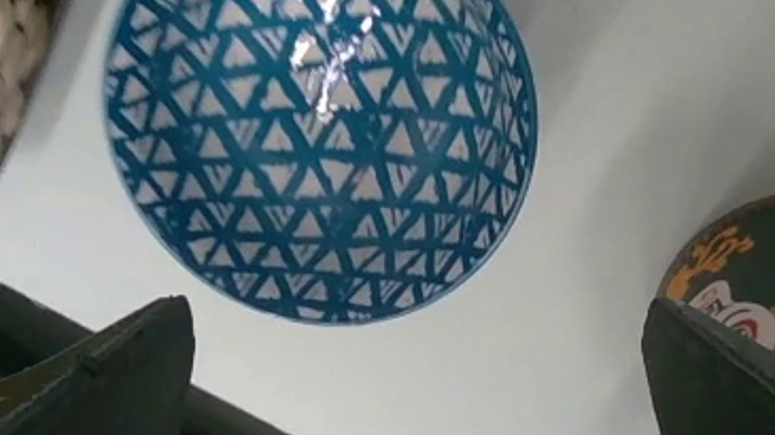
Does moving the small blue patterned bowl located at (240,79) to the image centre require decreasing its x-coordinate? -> no
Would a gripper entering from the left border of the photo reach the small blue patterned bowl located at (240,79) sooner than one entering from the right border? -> yes
